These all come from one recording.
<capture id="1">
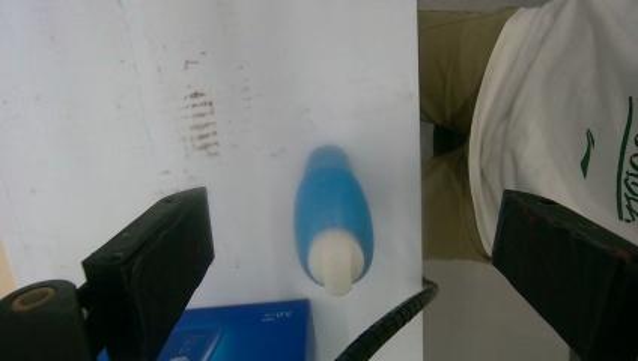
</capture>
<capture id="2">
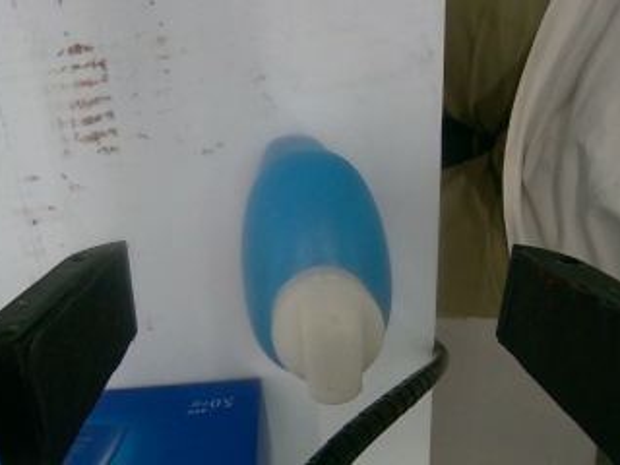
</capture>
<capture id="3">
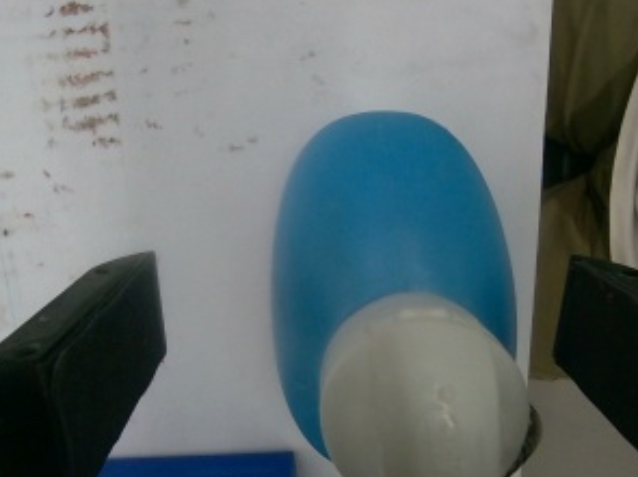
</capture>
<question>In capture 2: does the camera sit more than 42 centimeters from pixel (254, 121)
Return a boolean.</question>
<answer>false</answer>
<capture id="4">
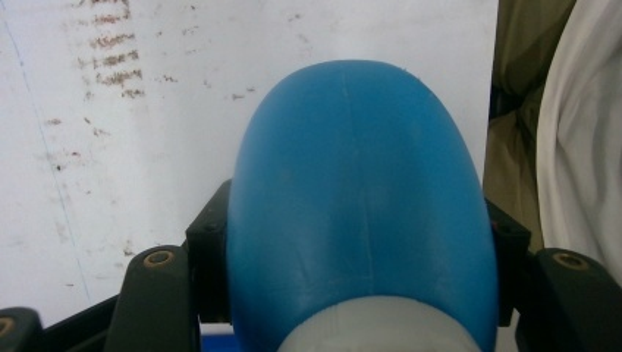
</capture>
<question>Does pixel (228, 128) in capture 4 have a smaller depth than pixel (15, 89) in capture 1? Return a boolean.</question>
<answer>true</answer>
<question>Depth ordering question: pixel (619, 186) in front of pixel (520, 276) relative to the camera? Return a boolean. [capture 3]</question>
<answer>false</answer>
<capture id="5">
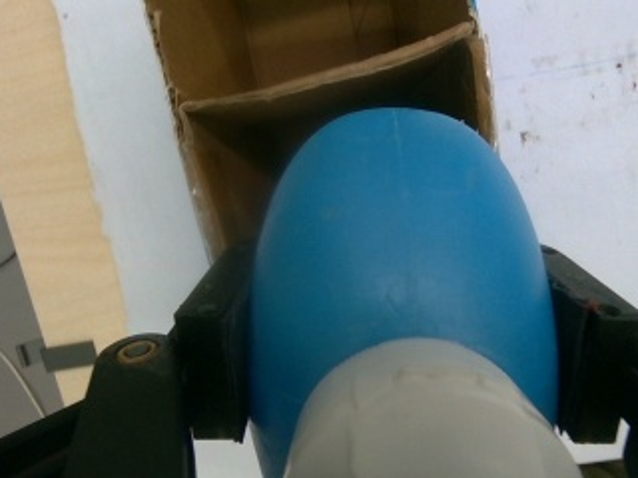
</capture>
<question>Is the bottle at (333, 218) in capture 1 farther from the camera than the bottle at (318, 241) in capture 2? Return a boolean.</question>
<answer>true</answer>
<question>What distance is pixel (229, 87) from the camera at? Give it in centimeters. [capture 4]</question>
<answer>20.8</answer>
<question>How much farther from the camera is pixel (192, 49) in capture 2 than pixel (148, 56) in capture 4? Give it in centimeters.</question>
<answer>6.9</answer>
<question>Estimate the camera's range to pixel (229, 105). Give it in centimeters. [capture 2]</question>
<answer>28.4</answer>
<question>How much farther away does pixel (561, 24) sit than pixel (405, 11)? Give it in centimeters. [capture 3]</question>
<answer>10.6</answer>
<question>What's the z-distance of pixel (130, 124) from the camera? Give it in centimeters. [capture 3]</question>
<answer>24.8</answer>
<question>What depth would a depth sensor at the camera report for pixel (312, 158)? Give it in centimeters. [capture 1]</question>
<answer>37.0</answer>
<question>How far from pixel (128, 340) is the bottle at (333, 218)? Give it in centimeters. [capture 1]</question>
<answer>15.3</answer>
